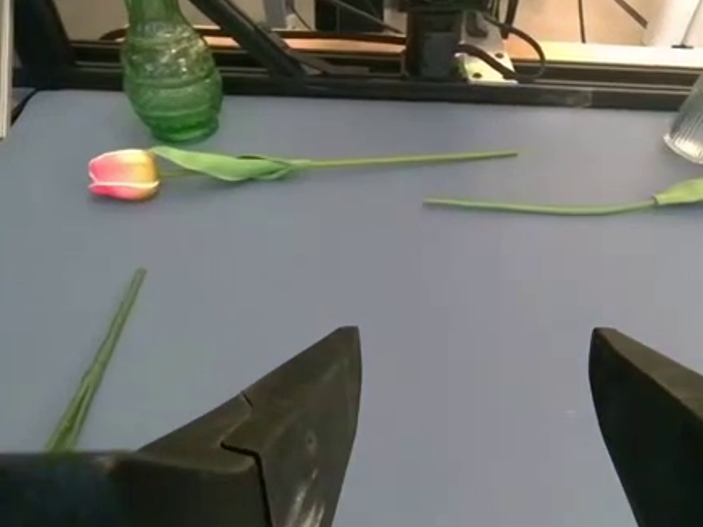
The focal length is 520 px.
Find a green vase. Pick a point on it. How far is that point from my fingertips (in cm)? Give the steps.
Where the fingertips would meet: at (479, 352), depth ≈ 10.9 cm
Green vase: at (171, 82), depth ≈ 39.7 cm
Forward = object depth - fingertip depth = 39.7 - 10.9 = 28.8 cm
Right of the fingertips ≈ -20.9 cm
Down from the fingertips ≈ -15.7 cm
Straight-line distance = √(forward² + right² + down²) = √(28.8² + (-20.9)² + (-15.7)²) = 38.9 cm
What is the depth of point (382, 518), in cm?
23.1
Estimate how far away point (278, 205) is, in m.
0.38
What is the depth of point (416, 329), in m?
0.31
